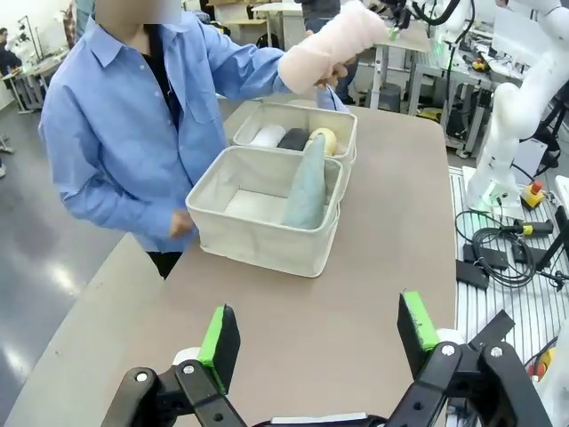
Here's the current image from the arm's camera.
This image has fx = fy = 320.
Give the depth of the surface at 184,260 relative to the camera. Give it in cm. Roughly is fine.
About 68 centimeters.
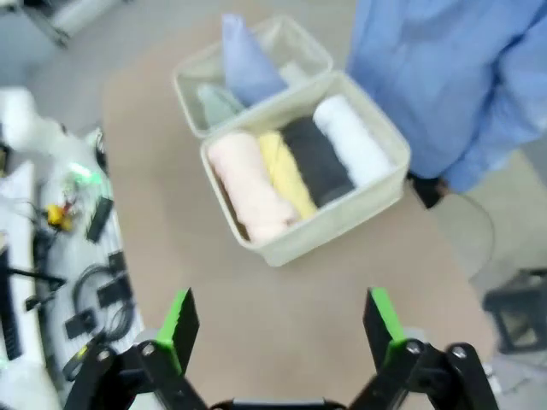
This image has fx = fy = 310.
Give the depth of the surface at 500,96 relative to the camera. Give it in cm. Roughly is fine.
About 42 centimeters.
